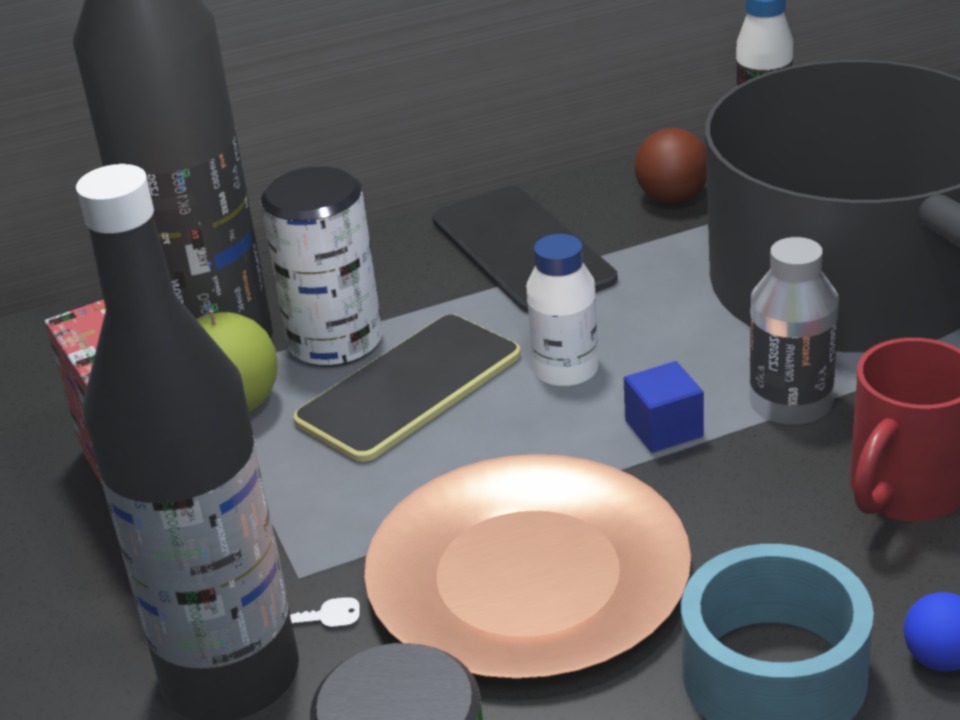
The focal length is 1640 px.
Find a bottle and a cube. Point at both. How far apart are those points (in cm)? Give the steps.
Bottle: at (793, 336), depth: about 97.6 cm
Cube: at (664, 406), depth: about 98.5 cm
Difference across the image: about 8.7 cm
Depth difference = 98.5 - 97.6 = 0.9 cm
Straight-line distance = sqrt(difference across the image^2 + depth difference^2) = sqrt(8.7^2 + 0.9^2) = 8.7 cm
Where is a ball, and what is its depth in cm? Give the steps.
Pixel: (935, 631)
Opposite edges: (932, 594), (932, 668)
Size in pixels = 668 - 594 = 74 px
Actual size: about 3.7 cm
Distance = focal length * actual size / size in pixels = 1640 * 3.7 / 74 = 82.0 cm
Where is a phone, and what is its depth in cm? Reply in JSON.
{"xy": [510, 239], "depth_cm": 120.5}
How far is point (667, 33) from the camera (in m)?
1.58
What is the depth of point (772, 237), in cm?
104.5
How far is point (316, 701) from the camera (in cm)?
81.3
